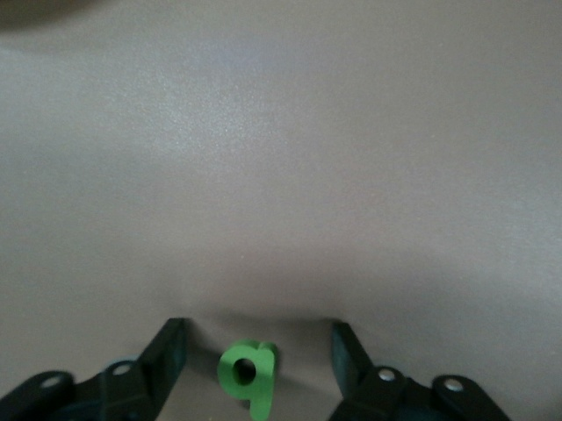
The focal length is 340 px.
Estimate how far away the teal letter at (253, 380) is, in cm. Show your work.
Actual size: about 2.4 cm
Edges: (219, 377), (273, 382)
Apparent size = sqrt((273 - 219)^2 + (382 - 377)^2) = 54 px
Depth = focal length * actual size / apparent size = 340 * 2.4 / 54 = 15.1 cm
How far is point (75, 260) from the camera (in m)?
0.16
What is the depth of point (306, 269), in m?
0.15
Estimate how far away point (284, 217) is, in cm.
15.3
